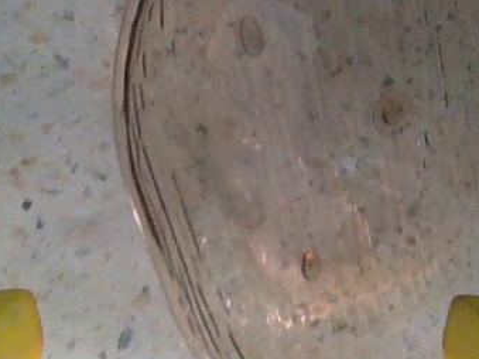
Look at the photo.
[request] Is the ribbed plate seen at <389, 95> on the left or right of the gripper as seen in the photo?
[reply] The ribbed plate seen at <389, 95>? right.
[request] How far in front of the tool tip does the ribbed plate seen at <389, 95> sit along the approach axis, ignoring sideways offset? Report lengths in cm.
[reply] 6 cm in the pointing direction.
